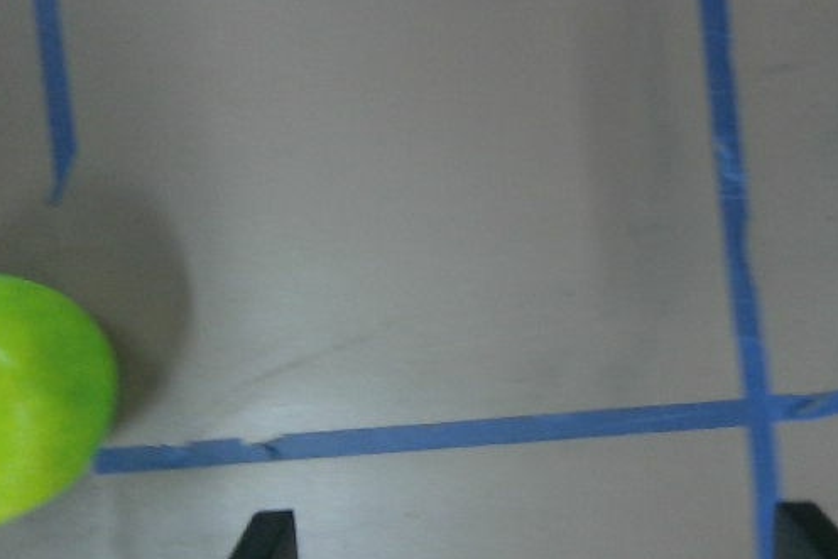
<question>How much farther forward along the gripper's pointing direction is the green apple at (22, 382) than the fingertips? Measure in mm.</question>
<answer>80mm</answer>
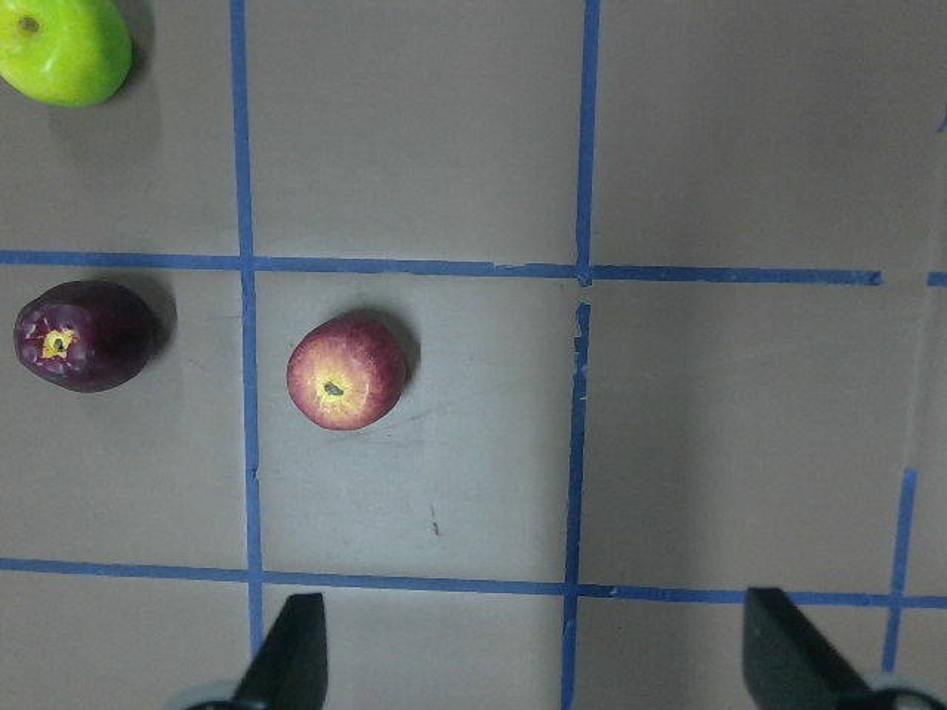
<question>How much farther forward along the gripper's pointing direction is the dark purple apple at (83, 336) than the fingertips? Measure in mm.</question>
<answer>276mm</answer>
